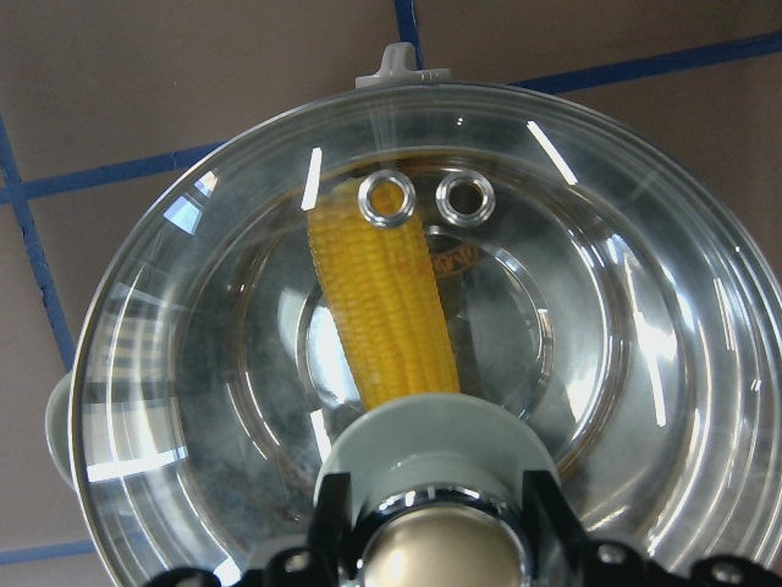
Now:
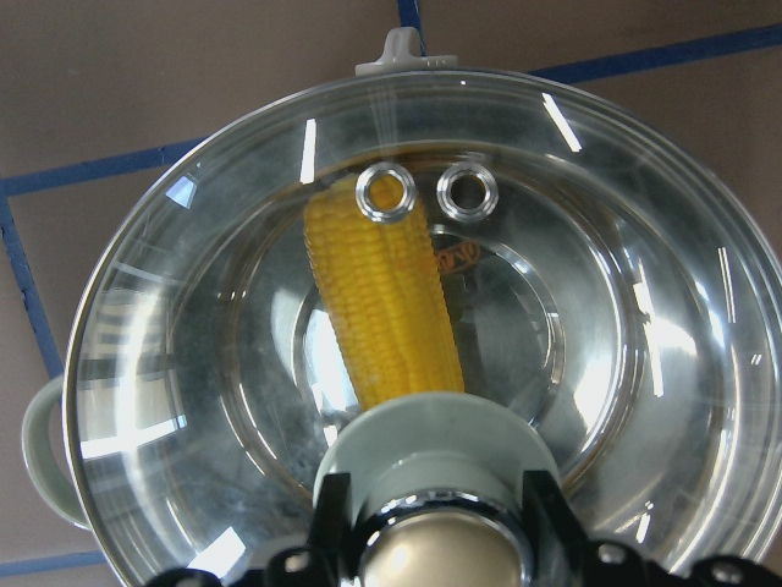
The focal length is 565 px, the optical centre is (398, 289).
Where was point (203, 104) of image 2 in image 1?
[213, 112]
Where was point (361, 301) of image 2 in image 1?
[360, 296]
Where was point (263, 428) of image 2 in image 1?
[268, 417]
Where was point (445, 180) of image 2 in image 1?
[444, 187]
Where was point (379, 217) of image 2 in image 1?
[380, 221]
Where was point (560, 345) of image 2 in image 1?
[549, 339]
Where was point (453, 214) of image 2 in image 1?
[453, 219]
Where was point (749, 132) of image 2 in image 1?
[732, 139]
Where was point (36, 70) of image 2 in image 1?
[56, 80]
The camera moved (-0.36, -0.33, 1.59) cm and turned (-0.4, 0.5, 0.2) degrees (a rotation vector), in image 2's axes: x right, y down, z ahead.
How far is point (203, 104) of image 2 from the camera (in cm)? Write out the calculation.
In image 1: (213, 112)
Lens distortion: small
With the camera's turn undone = (213, 112) rotated by (0.4, -0.5, -0.2) degrees = (206, 108)
Shift in y = 108 - 104 = 4 px, too small to triangulate
Estimated depth ≈ 29.5 cm
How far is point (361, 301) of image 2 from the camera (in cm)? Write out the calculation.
In image 1: (360, 296)
Lens distortion: small
With the camera's turn undone = (360, 296) rotated by (0.4, -0.5, -0.2) degrees = (355, 292)
Shift in y = 292 - 301 = -9 px, too small to triangulate
Estimated depth ≈ 22.0 cm
